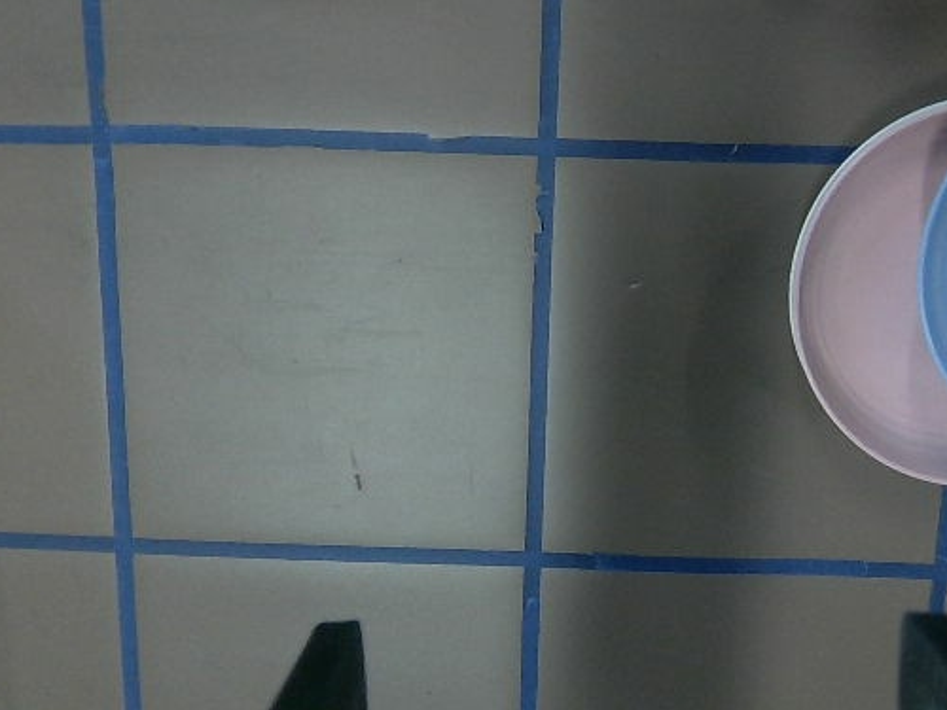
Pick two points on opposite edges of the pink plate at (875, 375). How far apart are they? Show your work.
Actual size ~ 19.3 cm
Opposite edges: (891, 125), (925, 479)
Size in the image = sqrt((925 - 891)**2 + (479 - 125)**2) = 356 px
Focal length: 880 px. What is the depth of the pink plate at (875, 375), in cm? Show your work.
Depth = focal length * actual size / size in the image = 880 * 19.3 / 356 = 47.7 cm
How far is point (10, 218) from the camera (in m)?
0.49
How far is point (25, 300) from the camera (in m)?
0.50
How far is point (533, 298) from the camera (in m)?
0.49
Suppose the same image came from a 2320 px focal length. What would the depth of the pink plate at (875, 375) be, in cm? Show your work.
Depth = focal length * actual size / size in the image = 2320 * 19.3 / 356 = 125.8 cm
